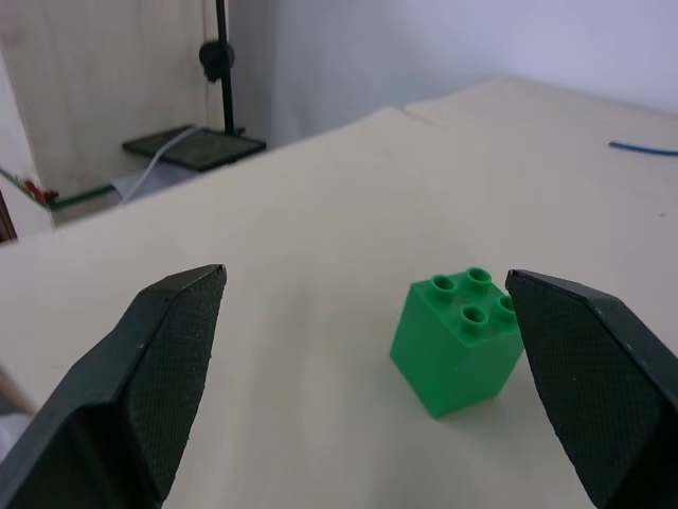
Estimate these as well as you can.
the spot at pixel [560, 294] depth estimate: 8 cm
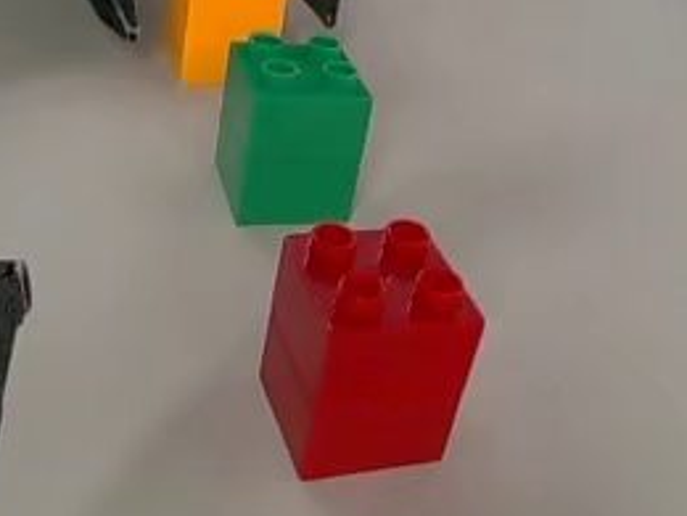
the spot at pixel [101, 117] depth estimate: 30 cm
